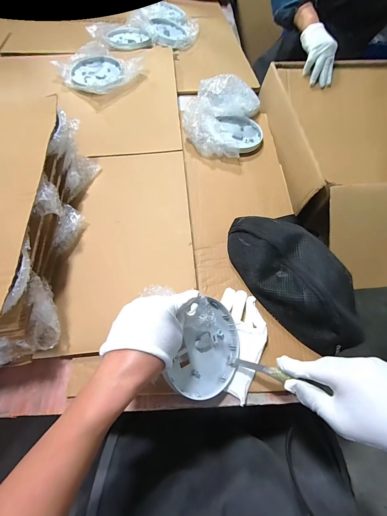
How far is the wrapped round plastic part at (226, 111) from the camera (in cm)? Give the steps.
Edges: (221, 74), (221, 157)
Actual span ≈ 20.1 cm
Span in pixels = 157 - 74 = 83 px
Focal length ≈ 260 px
Distance from the camera = focal length · actual span / span in pixels = 260 · 20.1 / 83 = 63.0 cm
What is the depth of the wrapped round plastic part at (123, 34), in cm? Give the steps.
Edges: (91, 36), (151, 37)
Actual span ≈ 18.6 cm
Span in pixels = √((151 - 91)² + (37 - 36)²) = 60 px
Distance from the camera = focal length · actual span / span in pixels = 260 · 18.6 / 60 = 80.6 cm
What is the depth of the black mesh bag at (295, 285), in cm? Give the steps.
Edges: (238, 217), (356, 346)
Actual span ≈ 30.3 cm
Span in pixels = √((356 - 238)² + (346 - 217)²) = 175 px
Distance from the camera = focal length · actual span / span in pixels = 260 · 30.3 / 175 = 45.0 cm
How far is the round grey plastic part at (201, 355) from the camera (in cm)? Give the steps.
Edges: (218, 301), (190, 400)
Actual span ≈ 14.8 cm
Span in pixels = √((218 - 190)² + (400 - 301)²) = 103 px
Distance from the camera = focal length · actual span / span in pixels = 260 · 14.8 / 103 = 37.4 cm
